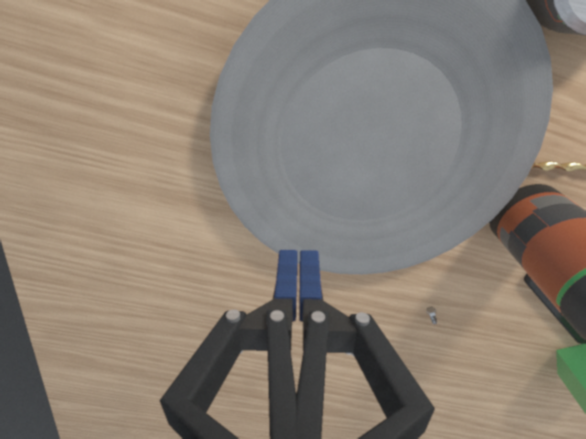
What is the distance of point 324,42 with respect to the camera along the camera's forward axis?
0.209m

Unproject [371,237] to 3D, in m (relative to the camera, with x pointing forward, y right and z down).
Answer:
(0.297, 0.073, 0.017)

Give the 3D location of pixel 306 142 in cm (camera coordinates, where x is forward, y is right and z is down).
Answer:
(25.2, 1.0, -6.1)

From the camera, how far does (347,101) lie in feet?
0.769

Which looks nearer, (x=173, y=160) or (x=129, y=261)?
(x=173, y=160)

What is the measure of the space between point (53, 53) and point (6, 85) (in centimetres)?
4.9

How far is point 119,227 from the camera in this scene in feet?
1.006

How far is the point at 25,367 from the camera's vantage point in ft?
5.832

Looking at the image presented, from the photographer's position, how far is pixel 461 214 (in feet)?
0.901

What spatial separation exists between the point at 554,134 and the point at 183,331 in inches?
16.59

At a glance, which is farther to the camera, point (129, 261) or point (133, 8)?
point (129, 261)

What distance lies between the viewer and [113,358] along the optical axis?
428 mm

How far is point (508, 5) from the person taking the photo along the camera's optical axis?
0.188m

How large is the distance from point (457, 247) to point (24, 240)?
429mm

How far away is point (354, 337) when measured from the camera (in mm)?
109

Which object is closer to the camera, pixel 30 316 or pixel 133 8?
pixel 133 8

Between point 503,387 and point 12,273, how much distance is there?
635mm
